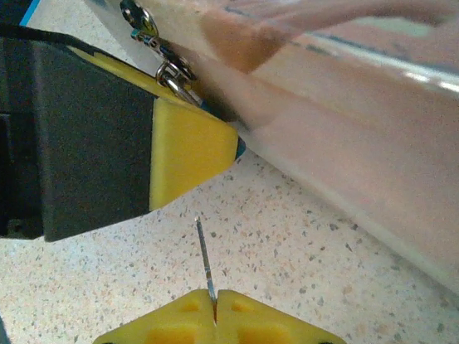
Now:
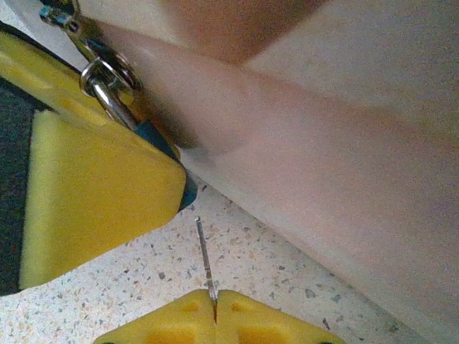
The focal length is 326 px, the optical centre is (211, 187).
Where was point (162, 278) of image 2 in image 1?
[214, 236]
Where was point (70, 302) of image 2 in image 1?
[140, 268]
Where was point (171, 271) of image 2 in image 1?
[220, 230]
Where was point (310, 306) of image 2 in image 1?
[335, 236]
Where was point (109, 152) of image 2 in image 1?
[186, 121]
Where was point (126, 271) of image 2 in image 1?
[183, 236]
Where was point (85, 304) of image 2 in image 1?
[153, 268]
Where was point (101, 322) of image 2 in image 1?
[169, 278]
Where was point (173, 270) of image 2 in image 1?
[222, 229]
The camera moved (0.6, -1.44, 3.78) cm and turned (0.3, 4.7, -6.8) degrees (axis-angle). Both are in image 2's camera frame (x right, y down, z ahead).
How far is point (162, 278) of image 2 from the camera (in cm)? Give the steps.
Match in image 1: (214, 236)
Lens distortion: small
Corrected for the turn = (214, 236) rotated by (-0.3, -4.7, 6.8) degrees = (181, 236)
Parallax in y = 236 - 278 = -42 px
Pixels from centre = 236 - 187 = 49 px
Depth = (focal length * move down - pixels from centre * move ahead) / parallax = (326 * (-1.44) - 49 * 3.78) / (-42) = (-469.44 - 185.22) / (-42) = -654.66 / (-42) = 15.6 cm
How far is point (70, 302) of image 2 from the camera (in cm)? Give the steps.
Match in image 1: (140, 268)
Lens distortion: small
Corrected for the turn = (140, 268) rotated by (-0.3, -4.7, 6.8) degrees = (102, 261)
Parallax in y = 261 - 302 = -41 px
Pixels from centre = 261 - 187 = 74 px
Depth = (focal length * move down - pixels from centre * move ahead) / parallax = (326 * (-1.44) - 74 * 3.78) / (-41) = (-469.44 - 279.72) / (-41) = -749.16 / (-41) = 18.3 cm
